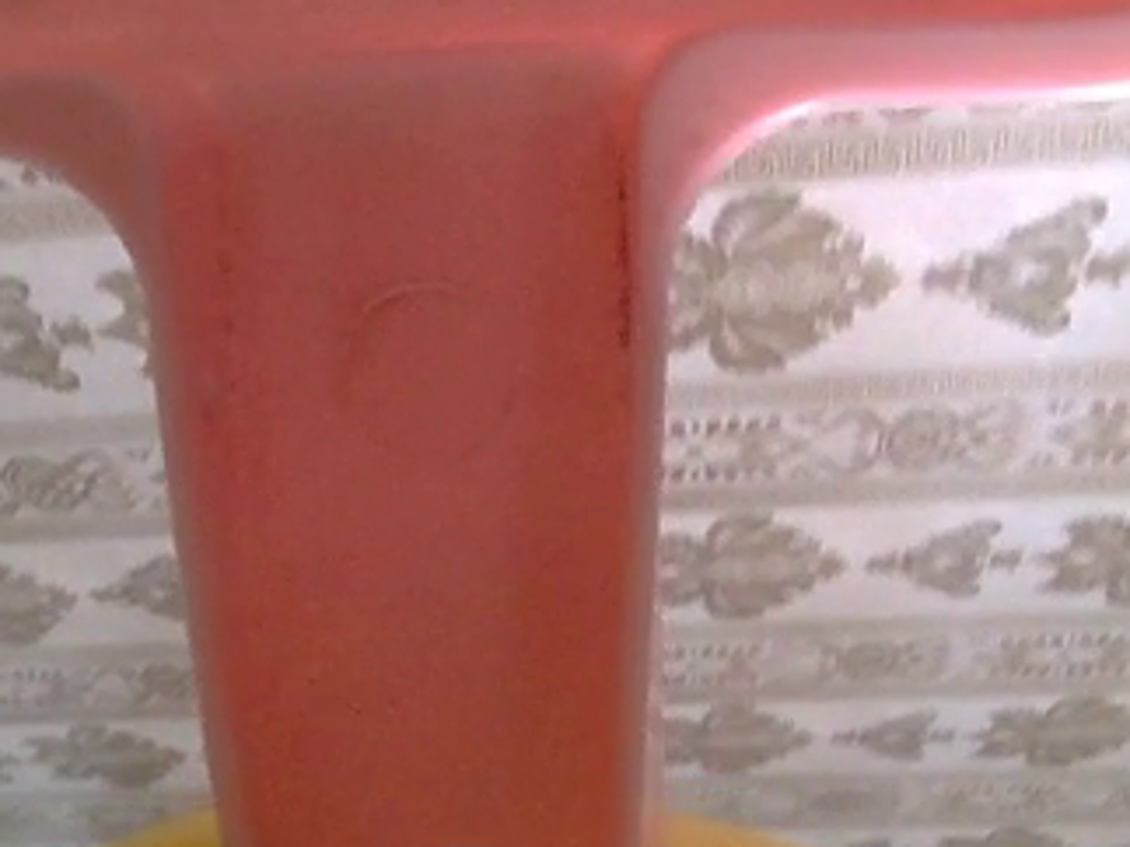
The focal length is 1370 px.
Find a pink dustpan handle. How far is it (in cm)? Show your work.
Pixel: (397, 257)
Edges: (202, 681), (649, 620)
Apparent size = √((649 − 202)² + (681 − 620)²) = 451 px
True size ≈ 2.3 cm
Depth = focal length × true size ÷ apparent size = 1370 × 2.3 ÷ 451 = 7.0 cm
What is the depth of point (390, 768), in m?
0.072
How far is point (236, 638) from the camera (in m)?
0.069
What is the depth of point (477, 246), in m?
0.064
